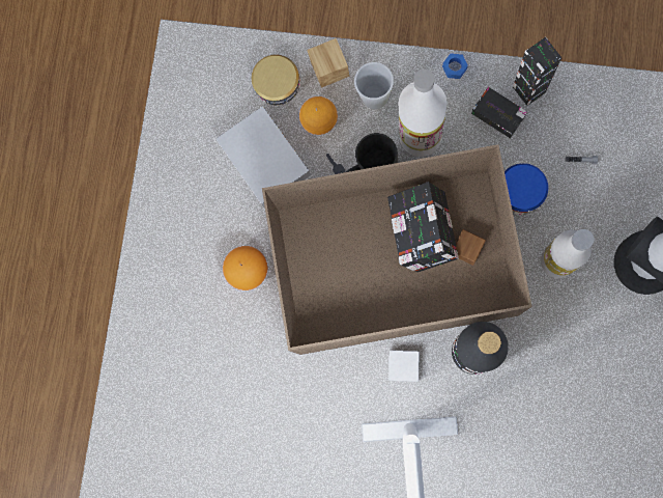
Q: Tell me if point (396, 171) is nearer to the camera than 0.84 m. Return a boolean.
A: False
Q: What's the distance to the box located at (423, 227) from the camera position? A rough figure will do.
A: 1.5 m
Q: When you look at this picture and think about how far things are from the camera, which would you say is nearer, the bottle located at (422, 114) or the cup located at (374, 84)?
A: The bottle
